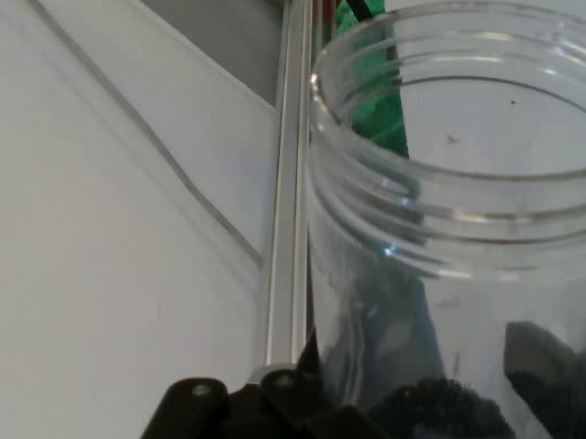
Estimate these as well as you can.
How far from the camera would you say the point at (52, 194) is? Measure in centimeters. approximately 54 cm
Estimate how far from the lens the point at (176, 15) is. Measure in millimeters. approximately 804 mm
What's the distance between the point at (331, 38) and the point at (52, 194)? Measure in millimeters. approximately 497 mm
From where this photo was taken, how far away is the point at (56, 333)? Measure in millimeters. approximately 482 mm
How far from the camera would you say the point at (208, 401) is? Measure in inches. approximately 5 in
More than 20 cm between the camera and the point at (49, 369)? yes
